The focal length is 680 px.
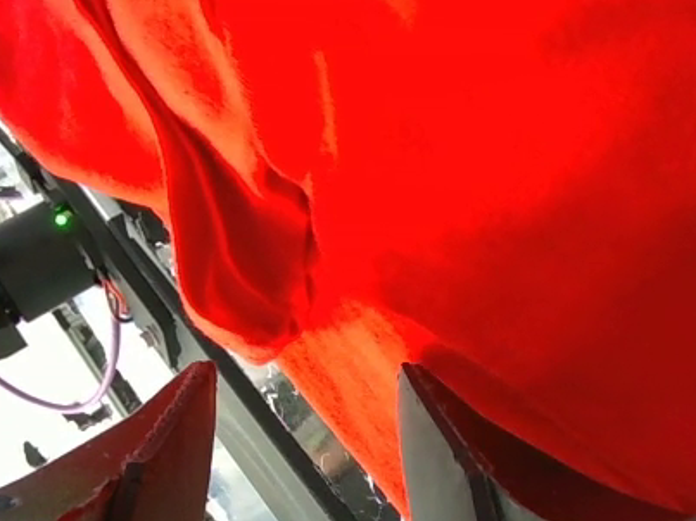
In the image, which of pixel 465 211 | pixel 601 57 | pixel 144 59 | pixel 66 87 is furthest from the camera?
pixel 66 87

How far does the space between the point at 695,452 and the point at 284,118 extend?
0.074 meters

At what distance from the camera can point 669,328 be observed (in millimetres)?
79

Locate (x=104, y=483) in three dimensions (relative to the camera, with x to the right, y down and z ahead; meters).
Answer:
(-0.030, 0.027, 0.079)

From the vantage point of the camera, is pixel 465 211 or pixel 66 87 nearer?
pixel 465 211

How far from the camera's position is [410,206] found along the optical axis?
0.309ft

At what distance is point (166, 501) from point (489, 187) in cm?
6.2

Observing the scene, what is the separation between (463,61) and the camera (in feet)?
0.268

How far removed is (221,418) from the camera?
1.335ft

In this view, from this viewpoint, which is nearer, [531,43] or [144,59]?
[531,43]

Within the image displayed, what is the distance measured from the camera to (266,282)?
154mm

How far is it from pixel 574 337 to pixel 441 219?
0.075 ft

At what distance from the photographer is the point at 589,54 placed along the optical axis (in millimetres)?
68

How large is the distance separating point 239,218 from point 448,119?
0.074 meters

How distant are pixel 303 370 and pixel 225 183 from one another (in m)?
0.069

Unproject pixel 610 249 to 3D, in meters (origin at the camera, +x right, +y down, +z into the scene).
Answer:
(0.029, -0.001, 0.077)

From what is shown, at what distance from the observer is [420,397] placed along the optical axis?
122mm

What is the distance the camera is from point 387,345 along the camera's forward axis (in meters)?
0.155

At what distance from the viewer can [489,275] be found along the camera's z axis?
9.0cm

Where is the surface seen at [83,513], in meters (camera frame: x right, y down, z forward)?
(-0.027, 0.026, 0.067)

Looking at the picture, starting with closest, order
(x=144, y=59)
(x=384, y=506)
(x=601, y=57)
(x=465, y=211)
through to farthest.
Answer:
(x=601, y=57) → (x=465, y=211) → (x=144, y=59) → (x=384, y=506)

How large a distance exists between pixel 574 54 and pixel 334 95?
4.0 centimetres
